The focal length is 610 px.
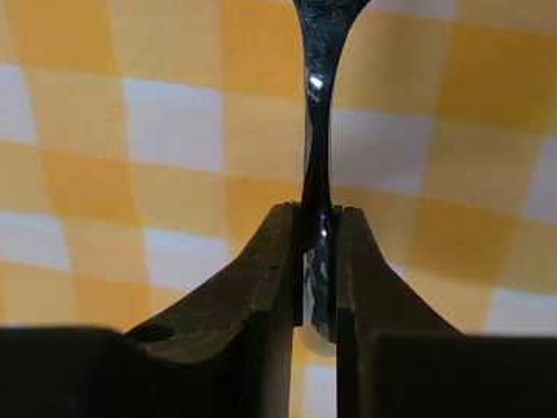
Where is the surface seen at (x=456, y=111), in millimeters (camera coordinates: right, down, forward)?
(41, -23, 137)

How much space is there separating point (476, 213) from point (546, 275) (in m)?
0.030

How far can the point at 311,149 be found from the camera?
0.128m

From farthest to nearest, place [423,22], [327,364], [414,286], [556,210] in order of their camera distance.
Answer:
[414,286]
[556,210]
[423,22]
[327,364]

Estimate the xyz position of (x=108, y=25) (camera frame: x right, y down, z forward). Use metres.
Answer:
(-0.039, -0.042, 0.140)

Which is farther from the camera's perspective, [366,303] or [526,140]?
[526,140]

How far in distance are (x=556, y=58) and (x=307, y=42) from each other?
0.181 feet

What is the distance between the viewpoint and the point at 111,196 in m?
0.177

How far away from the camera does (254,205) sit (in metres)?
0.169

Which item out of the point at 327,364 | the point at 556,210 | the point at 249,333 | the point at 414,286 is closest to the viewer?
the point at 327,364

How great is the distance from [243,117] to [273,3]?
0.031 m

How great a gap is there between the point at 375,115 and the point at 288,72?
0.023 meters

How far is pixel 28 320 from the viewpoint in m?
0.221

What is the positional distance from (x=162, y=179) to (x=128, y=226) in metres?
0.023

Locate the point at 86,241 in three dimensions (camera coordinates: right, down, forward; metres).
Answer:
(-0.057, 0.009, 0.191)

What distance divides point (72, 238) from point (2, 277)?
0.035 meters

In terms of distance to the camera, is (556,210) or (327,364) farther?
(556,210)

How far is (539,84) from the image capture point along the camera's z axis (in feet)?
0.421

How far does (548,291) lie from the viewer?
168mm

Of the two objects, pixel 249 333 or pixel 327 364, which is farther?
pixel 249 333

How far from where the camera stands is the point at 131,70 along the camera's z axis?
14.7 cm

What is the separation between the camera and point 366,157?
5.93 inches

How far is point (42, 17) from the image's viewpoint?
143mm
